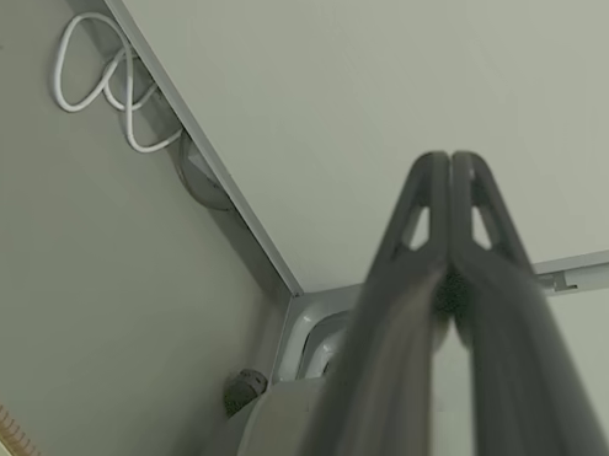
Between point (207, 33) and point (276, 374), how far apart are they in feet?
1.643

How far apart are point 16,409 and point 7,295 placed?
0.346 ft

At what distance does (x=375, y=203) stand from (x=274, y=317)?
32.3 cm

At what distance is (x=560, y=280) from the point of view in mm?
895

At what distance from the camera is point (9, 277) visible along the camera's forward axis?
67.6 centimetres

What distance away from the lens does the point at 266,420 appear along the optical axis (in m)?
0.762

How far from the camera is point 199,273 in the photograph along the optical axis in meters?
0.939

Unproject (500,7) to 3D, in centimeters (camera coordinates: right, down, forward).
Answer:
(21.5, -24.7, 62.7)

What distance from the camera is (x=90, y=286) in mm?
762

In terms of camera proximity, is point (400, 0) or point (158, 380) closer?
point (400, 0)

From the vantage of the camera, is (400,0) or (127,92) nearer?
(400,0)

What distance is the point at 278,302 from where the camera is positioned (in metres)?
1.114

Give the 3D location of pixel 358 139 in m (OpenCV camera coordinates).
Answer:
(0.070, -0.116, 0.799)

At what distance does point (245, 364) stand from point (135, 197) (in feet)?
1.046

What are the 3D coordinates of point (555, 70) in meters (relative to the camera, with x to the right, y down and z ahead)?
(0.294, -0.184, 0.659)

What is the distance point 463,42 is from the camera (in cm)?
66.7

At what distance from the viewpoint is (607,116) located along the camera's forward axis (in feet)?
2.237

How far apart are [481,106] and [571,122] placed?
0.118 meters

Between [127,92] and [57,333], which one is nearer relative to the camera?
[57,333]

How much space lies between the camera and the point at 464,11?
64.1 cm

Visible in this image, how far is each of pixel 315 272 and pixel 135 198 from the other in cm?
29.2
